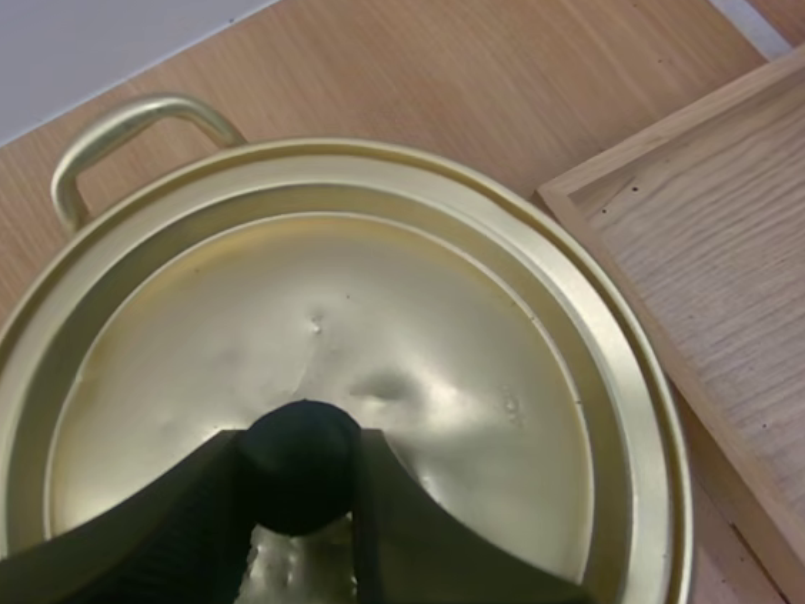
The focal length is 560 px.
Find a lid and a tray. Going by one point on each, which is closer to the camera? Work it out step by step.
Lid: pixel (370, 279), depth ≈ 14.2 cm
Tray: pixel (690, 212), depth ≈ 20.4 cm
Comparison: 14.2 < 20.4
Closer: lid
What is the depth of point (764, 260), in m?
0.198
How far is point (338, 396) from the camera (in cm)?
13.7
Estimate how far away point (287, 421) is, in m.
0.121
